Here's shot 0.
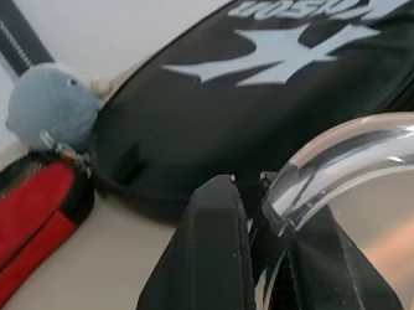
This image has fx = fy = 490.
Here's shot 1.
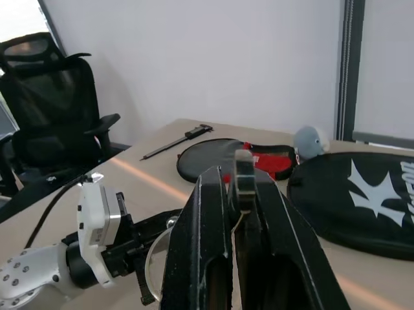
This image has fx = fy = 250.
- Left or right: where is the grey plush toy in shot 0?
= left
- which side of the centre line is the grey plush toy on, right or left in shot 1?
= right
